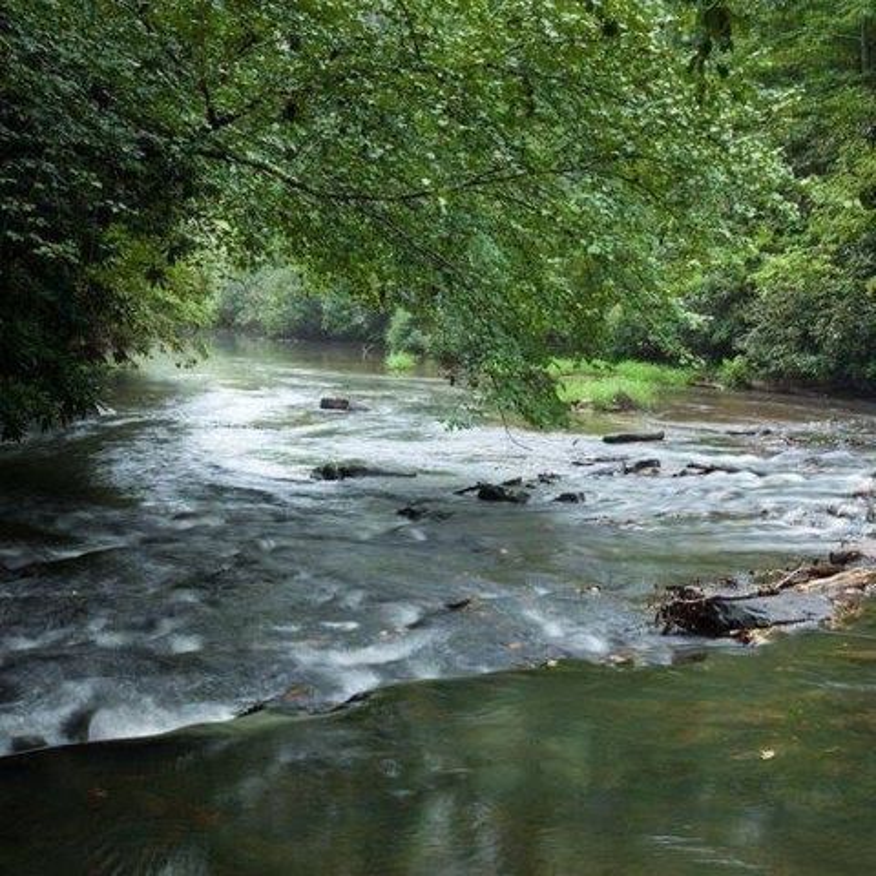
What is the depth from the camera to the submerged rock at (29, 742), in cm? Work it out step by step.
Opposite edges: (10, 746), (46, 741)
Actual span across the view ≈ 19.3 cm
Span in pixels = √((46 - 10)² + (746 - 741)²) = 36 px
Focal length ≈ 980 px
Distance from the camera = focal length × actual span / span in pixels = 980 × 19.3 / 36 = 525.4 cm
